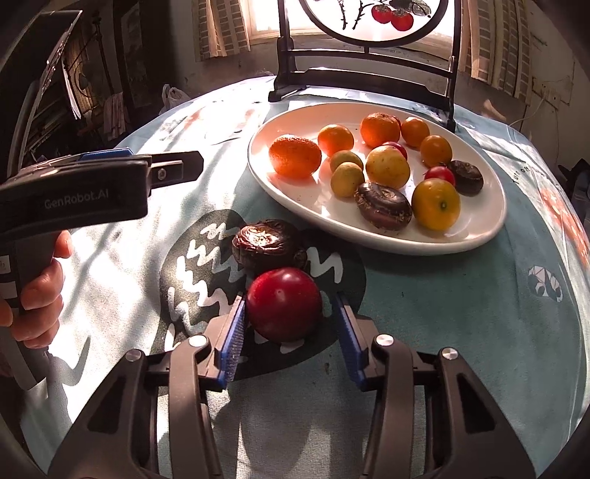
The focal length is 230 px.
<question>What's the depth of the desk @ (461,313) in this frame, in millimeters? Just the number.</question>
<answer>109</answer>
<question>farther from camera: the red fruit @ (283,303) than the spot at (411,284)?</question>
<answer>nope</answer>
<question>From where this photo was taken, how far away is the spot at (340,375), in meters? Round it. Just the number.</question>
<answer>0.10</answer>
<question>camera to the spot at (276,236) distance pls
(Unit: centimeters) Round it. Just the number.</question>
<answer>13</answer>
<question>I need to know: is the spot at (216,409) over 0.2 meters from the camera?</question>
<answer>nope</answer>
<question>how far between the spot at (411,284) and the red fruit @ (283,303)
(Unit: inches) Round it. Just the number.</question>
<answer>3</answer>
